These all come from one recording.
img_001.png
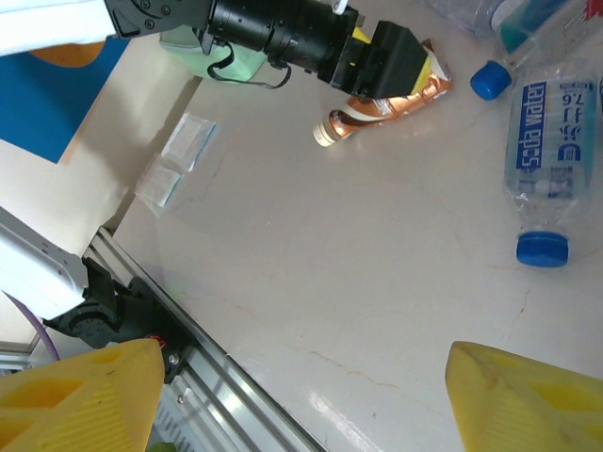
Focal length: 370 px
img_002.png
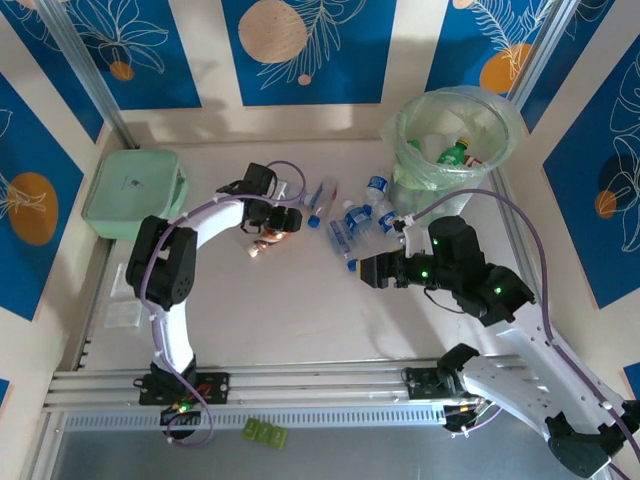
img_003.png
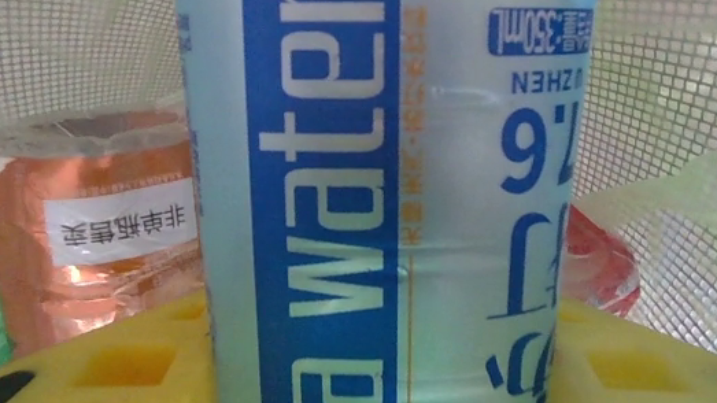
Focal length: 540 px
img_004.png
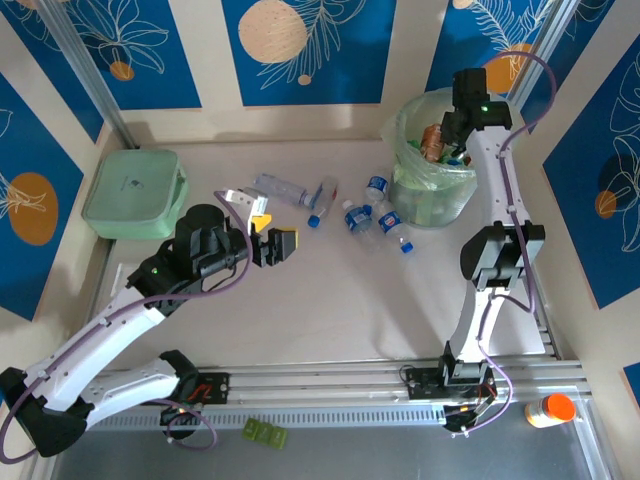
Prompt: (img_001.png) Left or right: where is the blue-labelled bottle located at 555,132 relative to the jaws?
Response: right

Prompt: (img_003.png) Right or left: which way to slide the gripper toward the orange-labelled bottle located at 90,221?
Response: left

